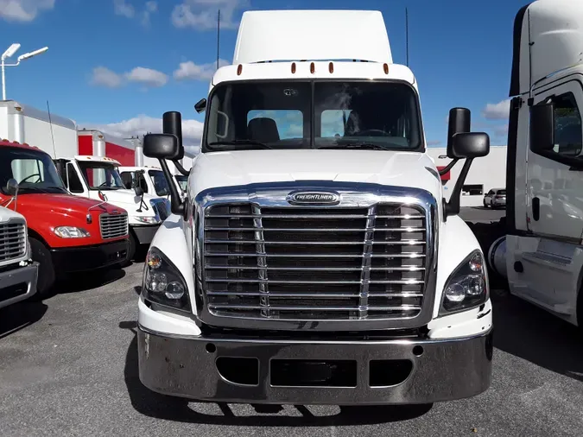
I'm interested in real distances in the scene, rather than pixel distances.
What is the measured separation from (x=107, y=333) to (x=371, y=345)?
3592mm

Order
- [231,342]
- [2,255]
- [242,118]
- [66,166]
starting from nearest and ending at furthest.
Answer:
1. [231,342]
2. [242,118]
3. [2,255]
4. [66,166]

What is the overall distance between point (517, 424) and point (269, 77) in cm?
336

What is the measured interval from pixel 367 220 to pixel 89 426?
2.29 m

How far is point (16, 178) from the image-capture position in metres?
7.39

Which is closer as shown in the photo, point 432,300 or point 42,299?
point 432,300

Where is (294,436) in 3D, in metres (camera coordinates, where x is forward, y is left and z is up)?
(3.30, -0.02, -1.39)

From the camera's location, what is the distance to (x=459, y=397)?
2998mm

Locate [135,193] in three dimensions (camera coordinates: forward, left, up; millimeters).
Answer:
(11031, 3319, 523)

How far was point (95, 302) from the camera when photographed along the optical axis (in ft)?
23.0

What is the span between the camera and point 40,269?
6.83 metres

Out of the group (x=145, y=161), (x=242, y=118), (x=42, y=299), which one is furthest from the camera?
(x=145, y=161)

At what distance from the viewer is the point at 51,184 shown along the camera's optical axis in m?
8.12

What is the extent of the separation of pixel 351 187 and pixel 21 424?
2.71 meters

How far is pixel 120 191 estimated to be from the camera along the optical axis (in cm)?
1105

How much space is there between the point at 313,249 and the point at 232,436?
133cm

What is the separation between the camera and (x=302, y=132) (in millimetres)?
4402

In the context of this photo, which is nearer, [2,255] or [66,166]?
[2,255]

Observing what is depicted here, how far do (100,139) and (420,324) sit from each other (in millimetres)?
14444

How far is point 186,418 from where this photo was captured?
3.53 metres

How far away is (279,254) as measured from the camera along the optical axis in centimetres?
306

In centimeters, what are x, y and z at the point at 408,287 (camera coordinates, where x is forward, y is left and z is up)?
(305, -68, -40)

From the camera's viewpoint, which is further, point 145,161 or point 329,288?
point 145,161
